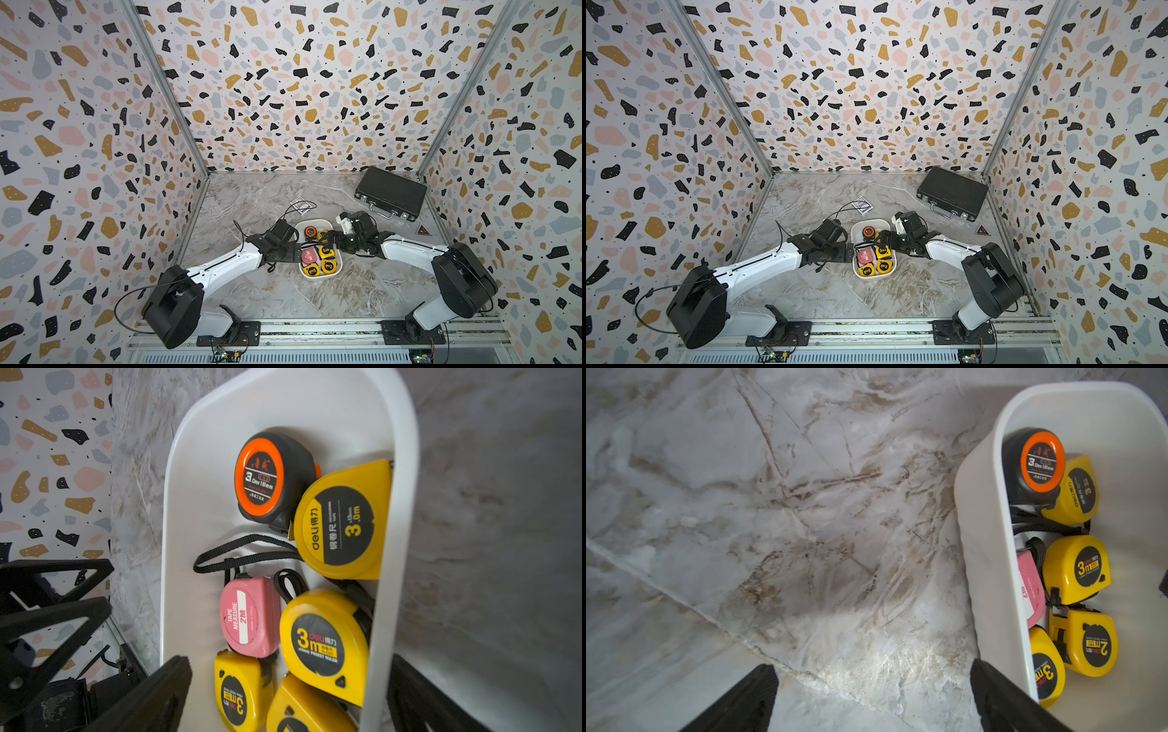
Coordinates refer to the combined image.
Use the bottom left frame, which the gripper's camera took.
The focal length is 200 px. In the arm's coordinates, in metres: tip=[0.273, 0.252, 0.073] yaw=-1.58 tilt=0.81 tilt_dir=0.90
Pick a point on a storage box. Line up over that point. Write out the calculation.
Storage box: pixel (195, 478)
Spot straight below the gripper: (317, 645)
Gap right in the picture ≈ -0.103 m
Gap up in the picture ≈ 0.103 m
Picture right, in the arm's axes = (cos(yaw), sin(yaw)) = (cos(-1.58), sin(-1.58)) = (-0.009, -1.000)
Picture up, in the arm's axes = (-sin(yaw), cos(yaw)) = (1.000, -0.009)
Move = gap right · picture right + gap up · picture up = -0.103 · (-0.009, -1.000) + 0.103 · (1.000, -0.009) = (0.104, 0.102) m
Goal = tip + move = (0.273, 0.252) + (0.104, 0.102) = (0.377, 0.354) m
Distance to move = √(0.104² + 0.102²) = 0.146 m
Lined up to begin with (within 0.02 m)? 0.146 ≥ 0.02, so no
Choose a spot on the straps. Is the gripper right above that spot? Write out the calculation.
Straps: pixel (259, 557)
Spot straight below the gripper: (317, 645)
Gap right in the picture ≈ -0.057 m
Gap up in the picture ≈ 0.044 m
Picture right, in the arm's axes = (cos(yaw), sin(yaw)) = (cos(-1.58), sin(-1.58)) = (-0.009, -1.000)
Picture up, in the arm's axes = (-sin(yaw), cos(yaw)) = (1.000, -0.009)
Move = gap right · picture right + gap up · picture up = -0.057 · (-0.009, -1.000) + 0.044 · (1.000, -0.009) = (0.045, 0.057) m
Goal = tip + move = (0.273, 0.252) + (0.045, 0.057) = (0.318, 0.309) m
Distance to move = √(0.045² + 0.057²) = 0.073 m
Lined up (within 0.02 m)? 0.073 ≥ 0.02, so no
